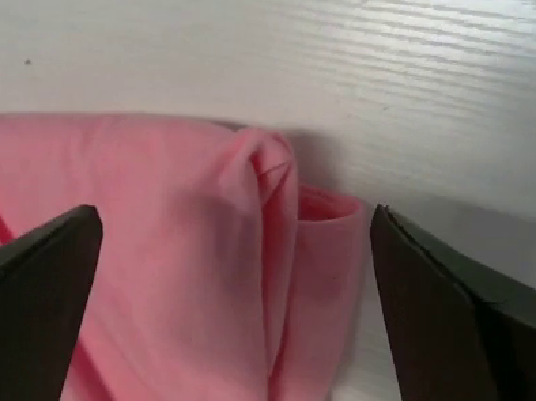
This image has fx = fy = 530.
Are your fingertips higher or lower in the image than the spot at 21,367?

higher

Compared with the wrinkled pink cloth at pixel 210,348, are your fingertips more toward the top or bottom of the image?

top

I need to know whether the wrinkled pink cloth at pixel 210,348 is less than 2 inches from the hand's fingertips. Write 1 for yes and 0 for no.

0

